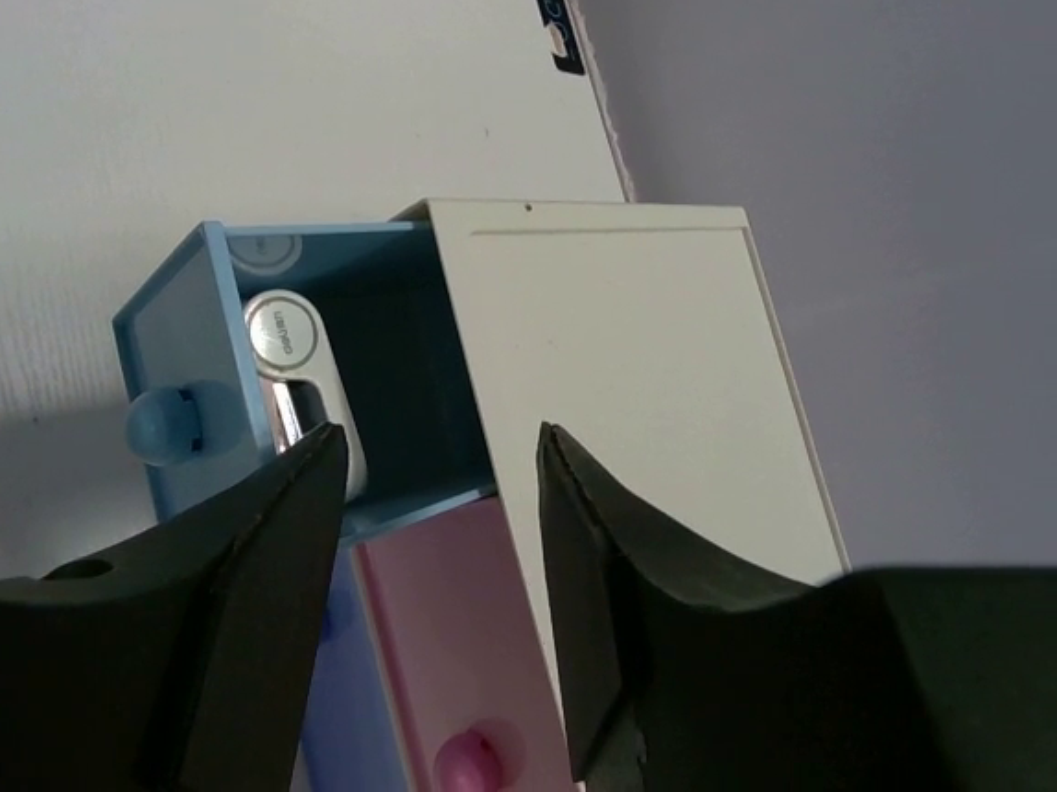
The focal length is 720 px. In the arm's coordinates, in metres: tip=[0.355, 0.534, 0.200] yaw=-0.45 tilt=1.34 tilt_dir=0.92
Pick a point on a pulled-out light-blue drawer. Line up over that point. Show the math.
Pulled-out light-blue drawer: at (185, 321)
Spot straight below the gripper: (157, 531)
Offset right in the picture ≈ -0.041 m, ignoring height (the point only appears right of the landing spot because of the viewpoint)
Offset up in the picture ≈ 0.032 m
Picture right, in the arm's axes = (cos(yaw), sin(yaw)) = (cos(-0.45), sin(-0.45)) = (0.900, -0.435)
Picture up, in the arm's axes = (-sin(yaw), cos(yaw)) = (0.435, 0.900)
Move = offset right × picture right + offset up × picture up = -0.041 × (0.900, -0.435) + 0.032 × (0.435, 0.900) = (-0.023, 0.047) m
Target = tip + move = (0.355, 0.534) + (-0.023, 0.047) = (0.332, 0.581) m
Length of the move = √((-0.023)² + 0.047²) = 0.052 m
Lined up before the move (within 0.02 m)? 0.052 ≥ 0.02, so no
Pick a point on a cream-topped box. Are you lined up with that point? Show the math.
Cream-topped box: at (638, 352)
Spot straight below the gripper: (157, 531)
Offset right in the picture ≈ 0.088 m
Offset up in the picture ≈ 0.048 m
Picture right, in the arm's axes = (cos(yaw), sin(yaw)) = (cos(-0.45), sin(-0.45)) = (0.900, -0.435)
Picture up, in the arm's axes = (-sin(yaw), cos(yaw)) = (0.435, 0.900)
Move = offset right × picture right + offset up × picture up = 0.088 × (0.900, -0.435) + 0.048 × (0.435, 0.900) = (0.100, 0.005) m
Target = tip + move = (0.355, 0.534) + (0.100, 0.005) = (0.455, 0.539) m
Length of the move = √(0.100² + 0.005²) = 0.100 m
Lined up (within 0.02 m)? 0.100 ≥ 0.02, so no
